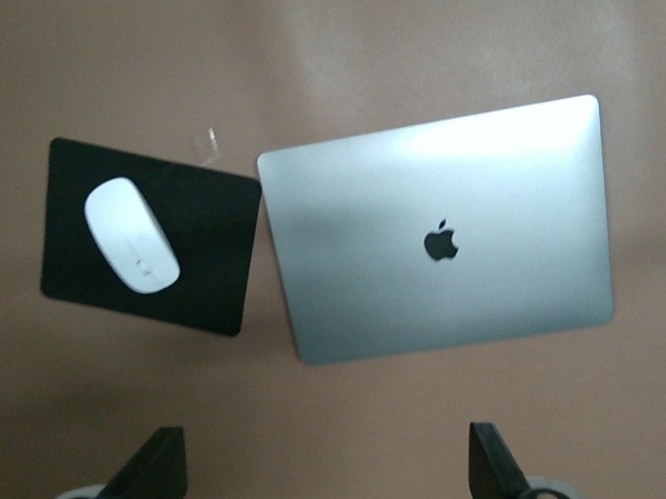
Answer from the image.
ok so the spot at (281,325) and the spot at (423,81), which one is further away from the camera in this shot -> spot at (281,325)
From this vantage point, how far off is the spot at (211,490), in centimeters? Leave out the unit. -> 53.4
i need the depth for the spot at (136,204)
Answer in centimeters. Leave out the unit. -> 45.3
The spot at (102,4) — depth, in centimeters? Leave out the unit. -> 43.6
